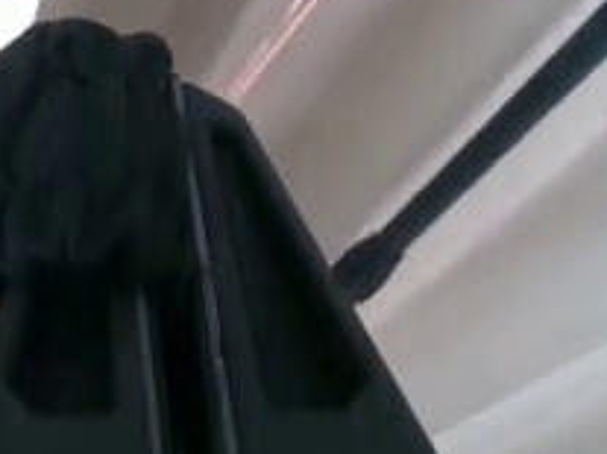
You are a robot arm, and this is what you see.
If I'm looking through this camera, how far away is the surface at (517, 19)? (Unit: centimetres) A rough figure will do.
The surface at (517, 19) sits about 73 cm away.

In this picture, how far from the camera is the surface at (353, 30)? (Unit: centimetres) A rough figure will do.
It's about 81 cm away.

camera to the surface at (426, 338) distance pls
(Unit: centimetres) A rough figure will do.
Looks like 108 cm.

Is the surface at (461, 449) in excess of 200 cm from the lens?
nope

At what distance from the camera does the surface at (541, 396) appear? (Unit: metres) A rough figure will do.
Its depth is about 1.01 m.

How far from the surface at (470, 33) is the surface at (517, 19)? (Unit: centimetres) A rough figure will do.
approx 4 cm

